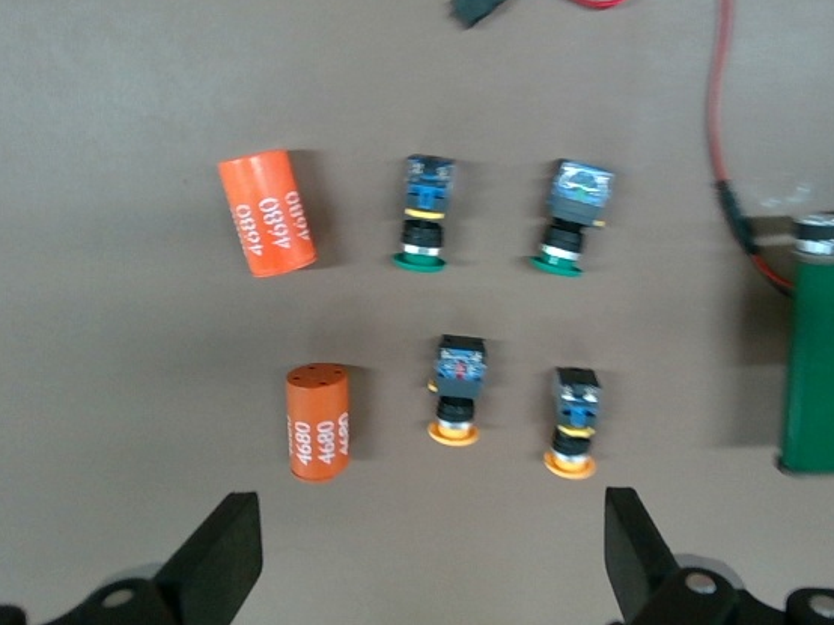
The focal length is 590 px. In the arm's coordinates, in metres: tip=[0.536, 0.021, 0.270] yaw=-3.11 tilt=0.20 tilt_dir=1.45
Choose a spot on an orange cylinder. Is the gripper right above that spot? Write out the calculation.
Orange cylinder: at (259, 181)
Where the gripper would land: (470, 256)
Gap right in the picture ≈ -0.137 m
Gap up in the picture ≈ 0.063 m
Picture right, in the arm's axes = (cos(yaw), sin(yaw)) = (cos(-3.11), sin(-3.11)) = (-1.000, -0.032)
Picture up, in the arm's axes = (-sin(yaw), cos(yaw)) = (0.032, -1.000)
Move = gap right × picture right + gap up × picture up = -0.137 × (-1.000, -0.032) + 0.063 × (0.032, -1.000) = (0.139, -0.059) m
Target = tip + move = (0.536, 0.021) + (0.139, -0.059) = (0.675, -0.038) m
Length of the move = √(0.139² + (-0.059)²) = 0.151 m
Lined up (within 0.02 m)? 0.151 ≥ 0.02, so no
